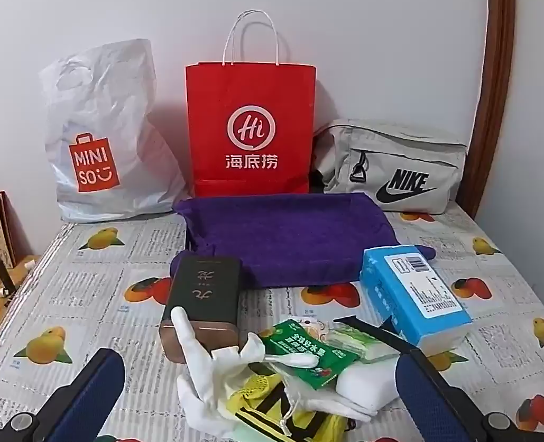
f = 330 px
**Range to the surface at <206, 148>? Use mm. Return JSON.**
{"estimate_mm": 590}

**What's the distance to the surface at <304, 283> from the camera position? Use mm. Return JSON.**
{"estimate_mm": 440}

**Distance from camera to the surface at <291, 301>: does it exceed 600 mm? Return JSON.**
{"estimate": false}

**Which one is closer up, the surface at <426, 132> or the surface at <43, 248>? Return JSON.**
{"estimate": "surface at <426, 132>"}

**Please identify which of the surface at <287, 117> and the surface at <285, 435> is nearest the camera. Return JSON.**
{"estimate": "surface at <285, 435>"}

